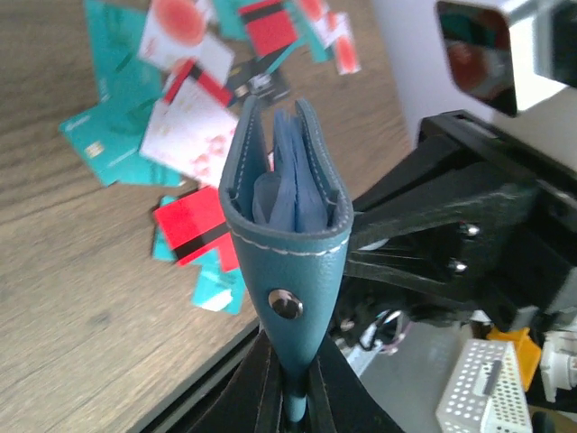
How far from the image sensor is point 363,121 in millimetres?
548

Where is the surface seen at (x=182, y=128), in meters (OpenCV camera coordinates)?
(-0.100, -0.083, 0.321)

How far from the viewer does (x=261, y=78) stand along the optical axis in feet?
1.311

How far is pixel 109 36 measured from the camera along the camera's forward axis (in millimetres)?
285

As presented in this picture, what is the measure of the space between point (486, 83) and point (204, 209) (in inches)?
10.06

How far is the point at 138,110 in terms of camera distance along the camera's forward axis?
11.66 inches

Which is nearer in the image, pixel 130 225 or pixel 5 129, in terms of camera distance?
pixel 5 129

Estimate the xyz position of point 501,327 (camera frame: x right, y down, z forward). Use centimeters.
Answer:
(9.3, 4.8, 15.5)

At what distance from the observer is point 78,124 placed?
263 mm

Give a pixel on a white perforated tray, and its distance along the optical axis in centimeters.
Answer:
(478,387), 62.9 centimeters

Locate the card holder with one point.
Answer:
(288, 216)

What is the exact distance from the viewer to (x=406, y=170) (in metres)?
0.160

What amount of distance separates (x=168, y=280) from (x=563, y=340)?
145.6cm

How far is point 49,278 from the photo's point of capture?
24.3 cm

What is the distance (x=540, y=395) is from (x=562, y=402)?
6.4 cm

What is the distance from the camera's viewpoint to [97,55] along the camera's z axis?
27.7 cm

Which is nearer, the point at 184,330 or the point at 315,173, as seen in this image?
the point at 315,173

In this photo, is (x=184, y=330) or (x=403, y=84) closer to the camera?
(x=184, y=330)

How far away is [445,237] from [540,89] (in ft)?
0.222
